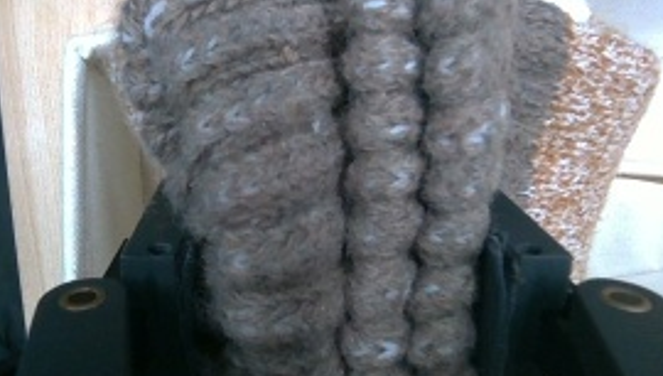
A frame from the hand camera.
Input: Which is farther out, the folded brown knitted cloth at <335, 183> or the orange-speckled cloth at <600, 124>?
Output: The orange-speckled cloth.
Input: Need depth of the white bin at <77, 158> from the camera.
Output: 12.6 cm.
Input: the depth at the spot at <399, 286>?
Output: 8.2 cm.
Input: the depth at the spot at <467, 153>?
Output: 8.0 cm.
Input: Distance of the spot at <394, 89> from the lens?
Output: 7.9 cm.
